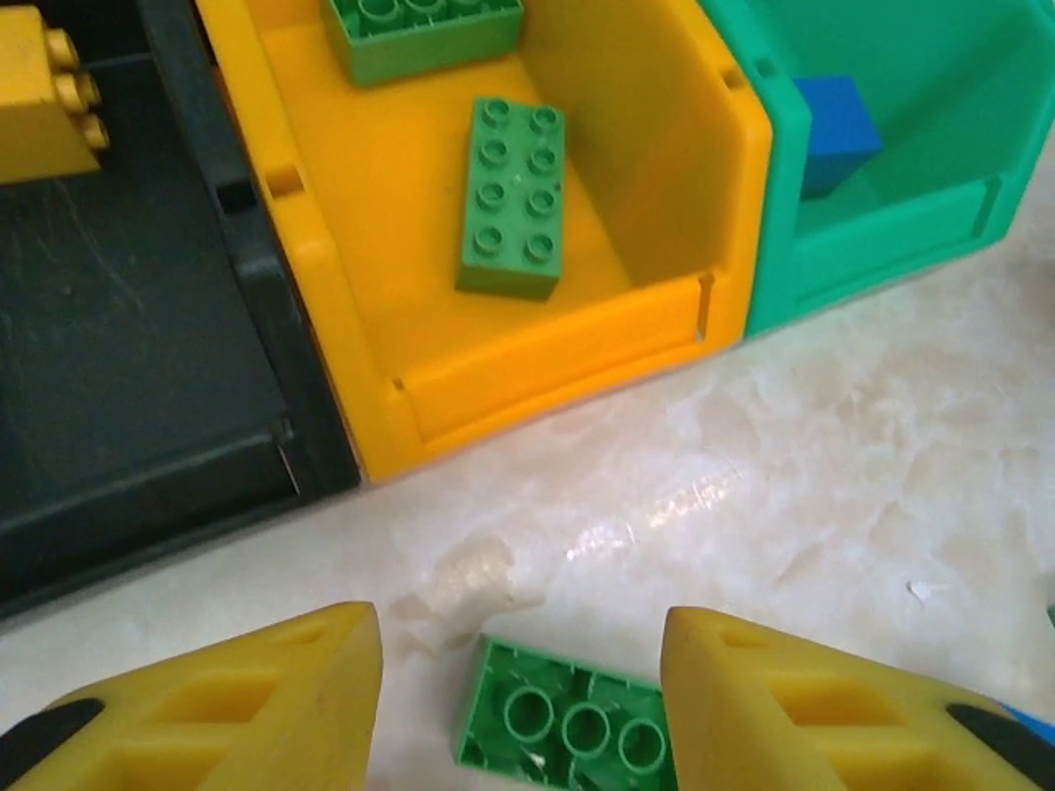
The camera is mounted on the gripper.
What gripper opening do I need for the long green lego at x=515, y=198?
Answer:
3.0 cm
The long green lego at x=515, y=198 — real length?
Answer:
6.5 cm
